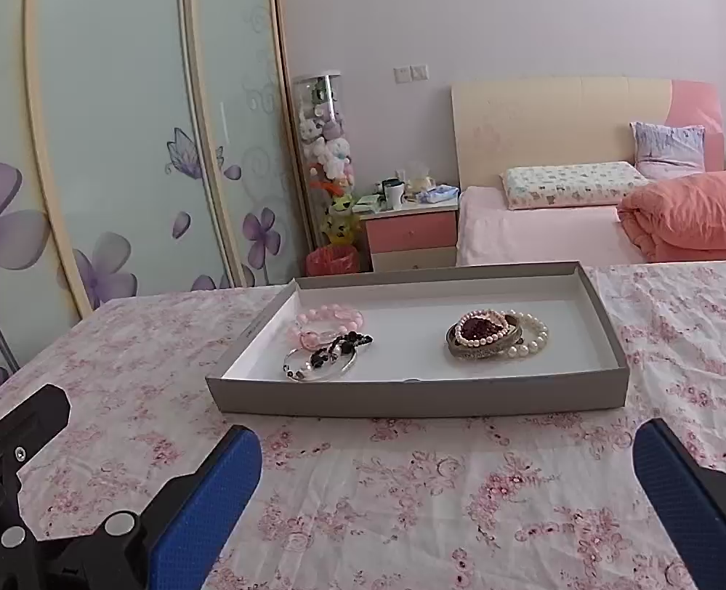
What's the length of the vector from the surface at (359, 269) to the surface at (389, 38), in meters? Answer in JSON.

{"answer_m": 1.22}

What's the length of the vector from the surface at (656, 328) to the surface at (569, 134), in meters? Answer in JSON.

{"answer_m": 1.96}

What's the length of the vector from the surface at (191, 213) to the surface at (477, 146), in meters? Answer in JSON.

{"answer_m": 1.38}

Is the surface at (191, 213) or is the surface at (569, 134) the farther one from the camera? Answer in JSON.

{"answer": "surface at (569, 134)"}

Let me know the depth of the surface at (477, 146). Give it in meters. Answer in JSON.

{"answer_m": 2.10}

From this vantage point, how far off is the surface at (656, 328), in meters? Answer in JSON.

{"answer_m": 0.34}

